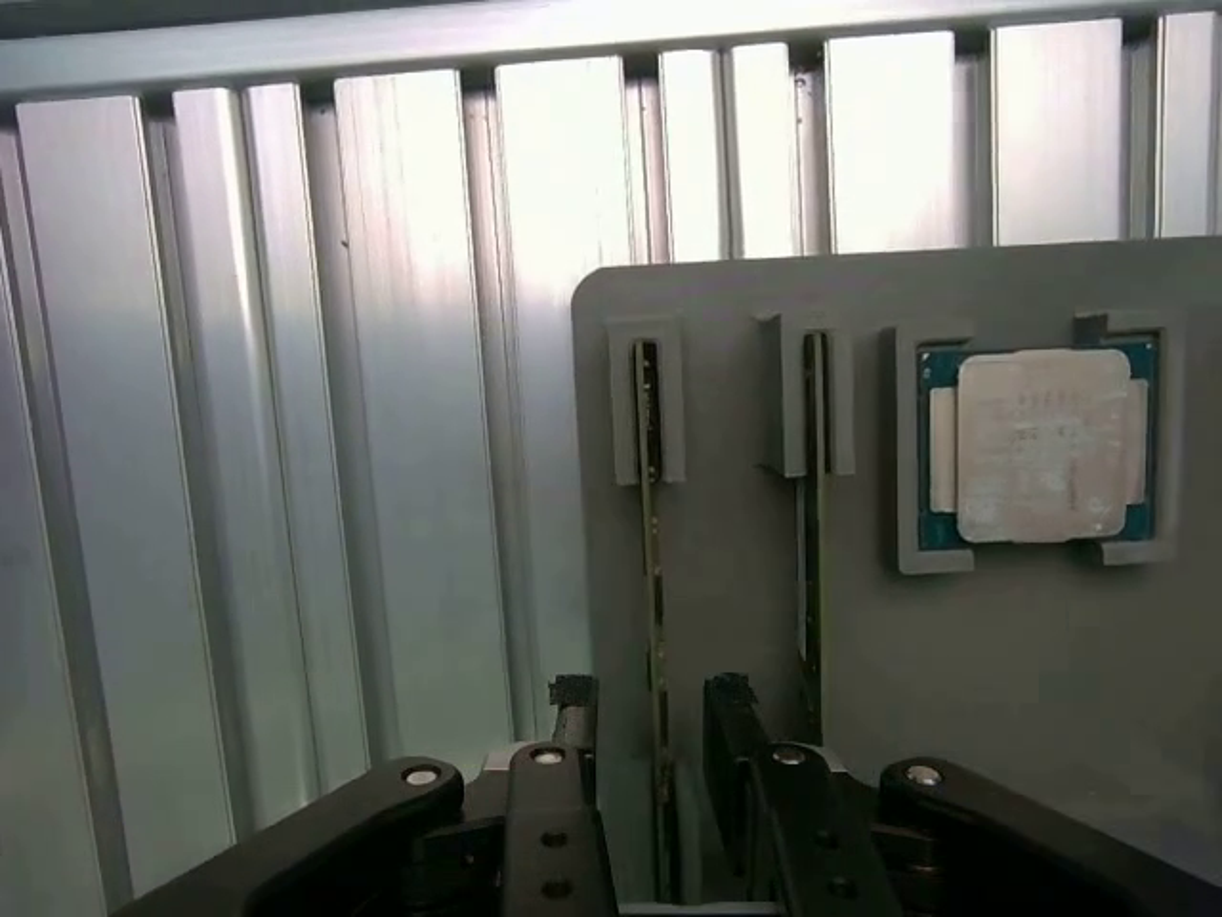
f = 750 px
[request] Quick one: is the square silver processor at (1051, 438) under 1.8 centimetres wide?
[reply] No.
